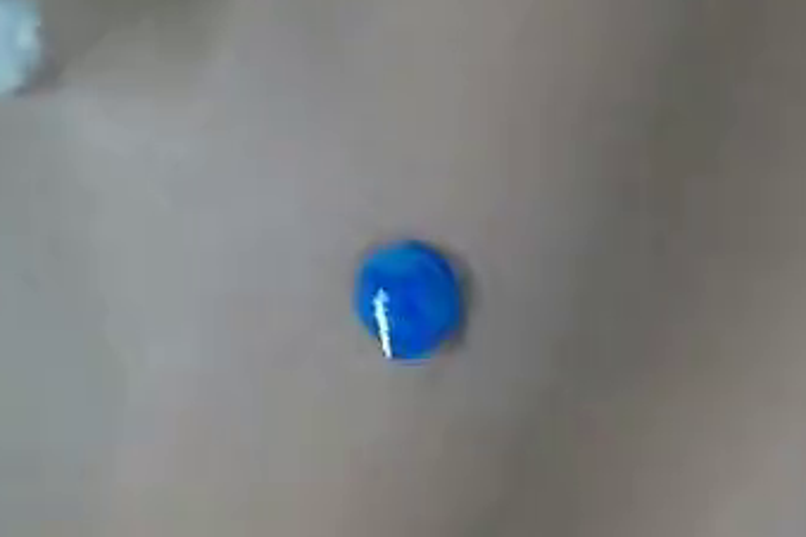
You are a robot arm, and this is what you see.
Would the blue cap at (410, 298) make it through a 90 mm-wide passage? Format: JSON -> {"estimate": true}
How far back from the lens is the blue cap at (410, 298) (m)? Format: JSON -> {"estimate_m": 0.515}
